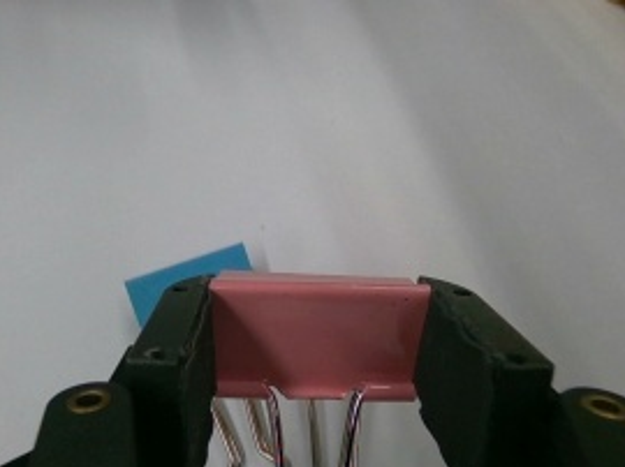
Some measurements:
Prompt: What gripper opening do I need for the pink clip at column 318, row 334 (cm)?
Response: Just about 2 cm.

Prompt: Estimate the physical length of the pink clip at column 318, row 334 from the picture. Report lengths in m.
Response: About 0.03 m, I think.

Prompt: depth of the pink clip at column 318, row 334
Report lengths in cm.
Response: Maybe 8 cm.

